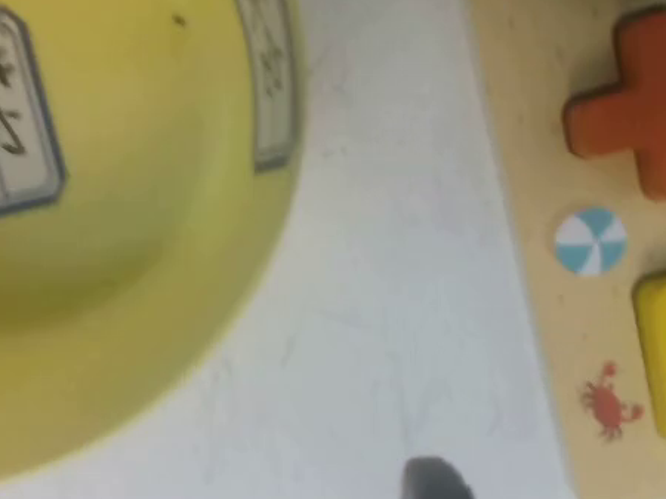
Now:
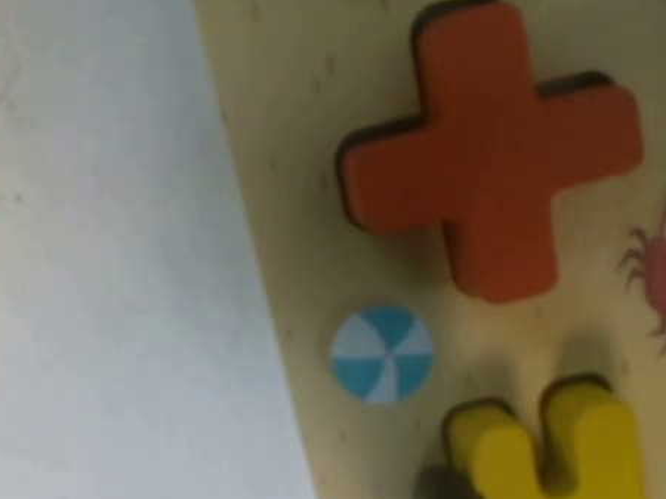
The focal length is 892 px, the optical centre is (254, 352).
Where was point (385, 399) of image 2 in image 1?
[592, 271]
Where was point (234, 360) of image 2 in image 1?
[486, 252]
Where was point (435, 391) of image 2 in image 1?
[627, 266]
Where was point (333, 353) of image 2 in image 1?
[556, 241]
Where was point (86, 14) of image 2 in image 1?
[396, 30]
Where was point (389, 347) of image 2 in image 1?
[596, 236]
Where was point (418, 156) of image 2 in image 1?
[620, 107]
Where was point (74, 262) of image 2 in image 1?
[383, 191]
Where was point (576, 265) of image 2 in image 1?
out of view
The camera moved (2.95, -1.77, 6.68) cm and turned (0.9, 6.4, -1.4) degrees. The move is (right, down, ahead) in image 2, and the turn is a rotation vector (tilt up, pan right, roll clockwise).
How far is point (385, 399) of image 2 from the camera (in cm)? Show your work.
In image 1: (592, 271)
Lens distortion: small
With the camera's turn undone = (592, 271) rotated by (-0.9, -6.4, 1.4) degrees = (484, 294)
Disparity in y = 294 - 399 = -105 px
Pixels from centre = 294 - 352 = -58 px
Depth = (focal length * move down - pixels from centre * move ahead) / disparity = (892 * (-1.77) - (-58) * 6.68) / (-105) = (-1578.84 - (-387.44)) / (-105) = -1191.4 / (-105) = 11.3 cm
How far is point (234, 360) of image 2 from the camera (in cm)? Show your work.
In image 1: (486, 252)
Lens distortion: small
With the camera's turn undone = (486, 252) rotated by (-0.9, -6.4, 1.4) degrees = (384, 273)
Disparity in x = 384 - 234 = 150 px
Pixels from centre = 384 - 254 = 130 px
Depth = (focal length * move right - pixels from centre * move ahead) / disparity = (892 * 2.95 - 130 * 6.68) / 150 = (2631.4 - 868.4) / 150 = 1763 / 150 = 11.8 cm
